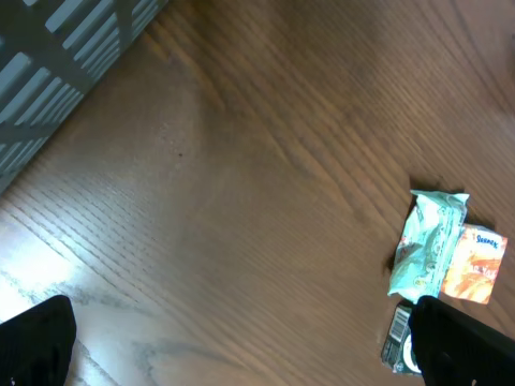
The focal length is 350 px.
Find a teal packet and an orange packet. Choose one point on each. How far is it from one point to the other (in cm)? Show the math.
Teal packet: at (431, 234), depth ≈ 33.1 cm
Orange packet: at (481, 246), depth ≈ 34.8 cm
Gap in the image plane ≈ 6.2 cm
Depth gap = 34.8 − 33.1 = 1.7 cm
Total distance = √(gap in the image plane² + depth gap²) = √(6.2² + 1.7²) = 6.4 cm
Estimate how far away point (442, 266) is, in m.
0.331
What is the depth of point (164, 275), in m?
0.306
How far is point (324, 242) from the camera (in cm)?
33.8
